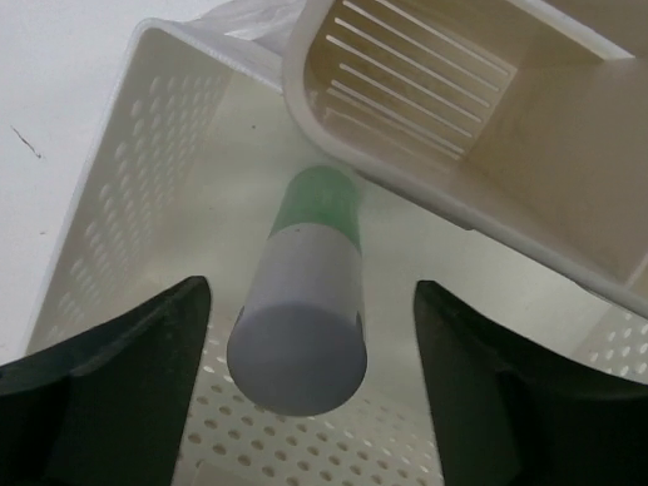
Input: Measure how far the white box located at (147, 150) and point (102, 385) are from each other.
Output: 7.9 cm
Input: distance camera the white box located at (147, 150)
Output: 14.1 cm
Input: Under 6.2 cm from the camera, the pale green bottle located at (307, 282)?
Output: no
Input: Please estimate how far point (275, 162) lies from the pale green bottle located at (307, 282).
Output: 11.6 cm
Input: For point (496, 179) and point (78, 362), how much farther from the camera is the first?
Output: 5.0 cm
